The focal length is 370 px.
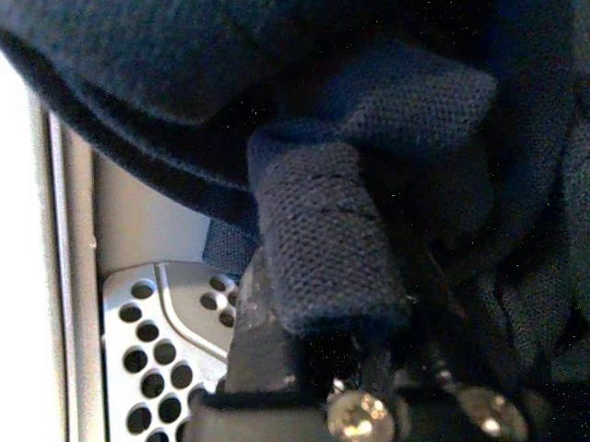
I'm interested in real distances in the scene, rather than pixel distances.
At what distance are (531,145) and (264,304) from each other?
0.065 metres

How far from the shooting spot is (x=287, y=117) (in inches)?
2.36

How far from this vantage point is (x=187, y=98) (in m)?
0.054

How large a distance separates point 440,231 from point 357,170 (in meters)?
0.039

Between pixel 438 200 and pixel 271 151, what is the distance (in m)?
0.041

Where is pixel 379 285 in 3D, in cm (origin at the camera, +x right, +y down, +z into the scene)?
(1.2, 1.0, 5.3)

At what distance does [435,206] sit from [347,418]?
46 millimetres

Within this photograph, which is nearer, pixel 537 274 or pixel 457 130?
pixel 457 130

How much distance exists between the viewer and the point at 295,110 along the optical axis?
6.0 cm

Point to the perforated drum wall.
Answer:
(157, 349)

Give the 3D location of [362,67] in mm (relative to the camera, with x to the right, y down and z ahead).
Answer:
(11, -23, 58)

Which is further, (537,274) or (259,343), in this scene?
(537,274)

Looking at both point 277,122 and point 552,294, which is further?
point 552,294

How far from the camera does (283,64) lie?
0.056 metres

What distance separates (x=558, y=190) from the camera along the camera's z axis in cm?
8.2

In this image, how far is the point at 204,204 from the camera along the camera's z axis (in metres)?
0.080

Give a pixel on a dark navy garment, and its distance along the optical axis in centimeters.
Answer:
(369, 111), 5.5 centimeters

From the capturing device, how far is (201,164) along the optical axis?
0.217 feet

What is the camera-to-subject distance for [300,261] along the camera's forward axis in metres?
0.053
